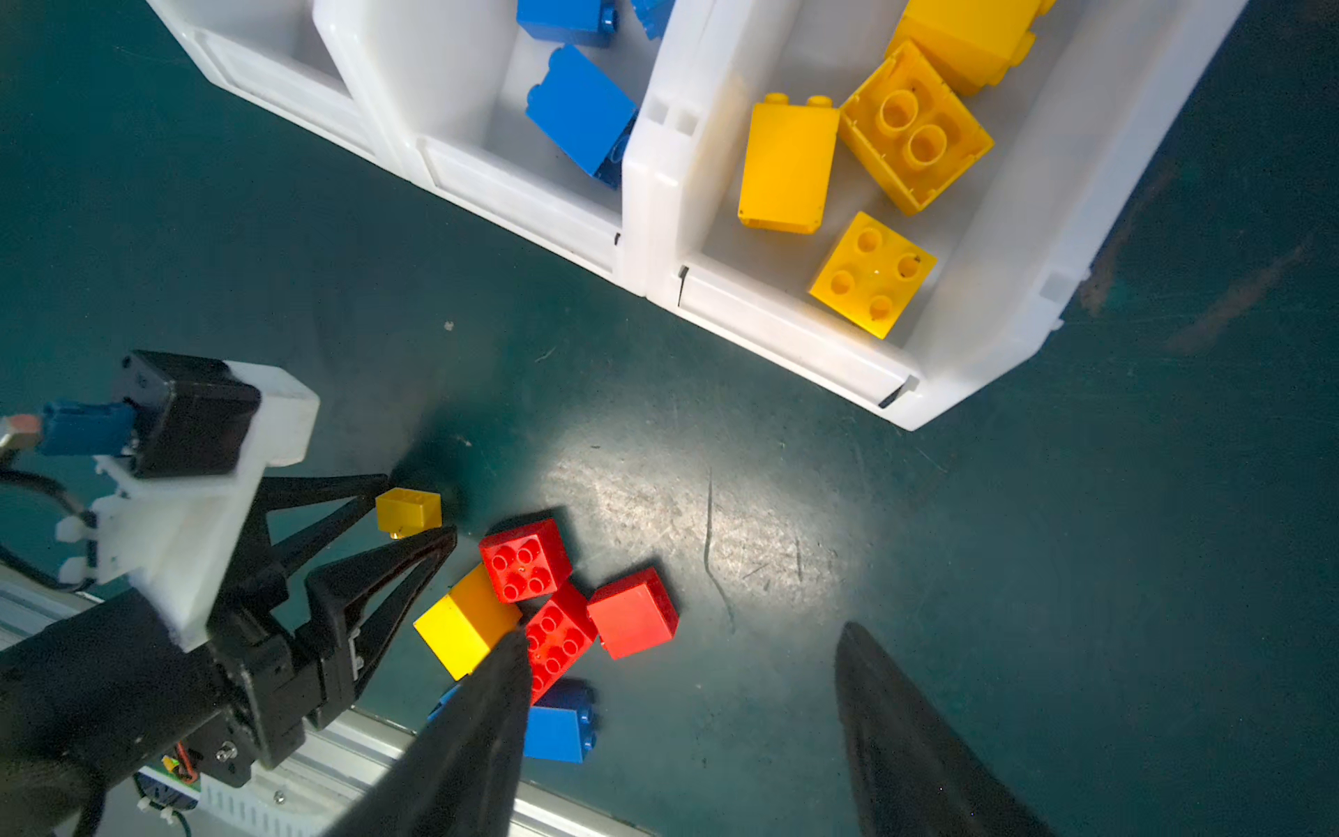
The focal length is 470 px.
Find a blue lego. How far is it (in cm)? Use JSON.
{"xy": [579, 106], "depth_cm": 18.9}
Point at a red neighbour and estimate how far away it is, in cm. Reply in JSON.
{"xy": [634, 614], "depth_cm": 24.6}
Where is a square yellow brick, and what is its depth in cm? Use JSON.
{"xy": [467, 623], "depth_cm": 24.9}
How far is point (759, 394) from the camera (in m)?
0.228
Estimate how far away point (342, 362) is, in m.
0.277
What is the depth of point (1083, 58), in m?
0.159
